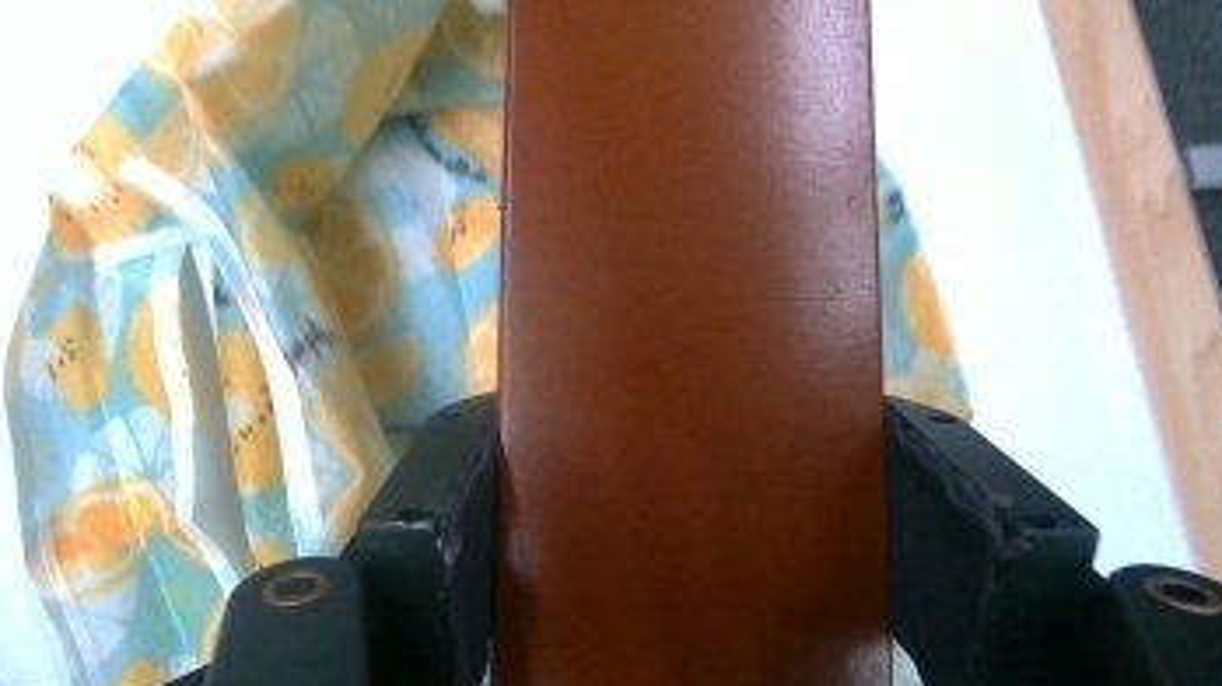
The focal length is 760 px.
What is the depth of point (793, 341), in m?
0.088
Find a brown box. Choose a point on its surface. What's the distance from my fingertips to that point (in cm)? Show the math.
Where the fingertips would meet: pixel (671, 463), depth: about 11.2 cm
Brown box: pixel (695, 421), depth: about 8.7 cm
Ahead = object depth - fingertip depth = 8.7 - 11.2 = -2.5 cm
Right of the fingertips: about 0.1 cm
Down from the fingertips: about -0.6 cm
Straight-line distance = sqrt(ahead^2 + right^2 + down^2) = sqrt((-2.5)^2 + 0.1^2 + (-0.6)^2) = 2.6 cm
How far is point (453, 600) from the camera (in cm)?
7.1
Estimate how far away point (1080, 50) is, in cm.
35.6
